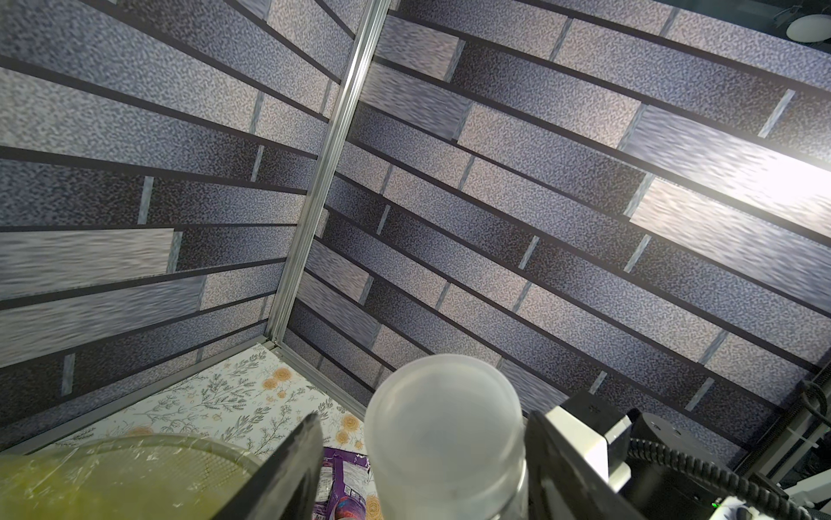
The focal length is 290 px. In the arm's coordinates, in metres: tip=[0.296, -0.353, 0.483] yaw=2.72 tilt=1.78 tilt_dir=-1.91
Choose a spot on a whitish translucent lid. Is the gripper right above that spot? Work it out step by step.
Whitish translucent lid: at (442, 425)
Going straight down, the gripper lands at: (420, 423)
Offset right in the picture ≈ 0.007 m
Offset up in the picture ≈ -0.003 m
Picture right, in the arm's axes = (cos(yaw), sin(yaw)) = (cos(2.72), sin(2.72)) = (-0.912, 0.409)
Picture up, in the arm's axes = (-sin(yaw), cos(yaw)) = (-0.409, -0.912)
Move = offset right × picture right + offset up × picture up = 0.007 × (-0.912, 0.409) + (-0.003) × (-0.409, -0.912) = (-0.005, 0.006) m
Goal = tip + move = (0.296, -0.353) + (-0.005, 0.006) = (0.291, -0.347) m
Length of the move = √((-0.005)² + 0.006²) = 0.008 m
Lined up (within 0.02 m)? 0.008 < 0.02, so yes
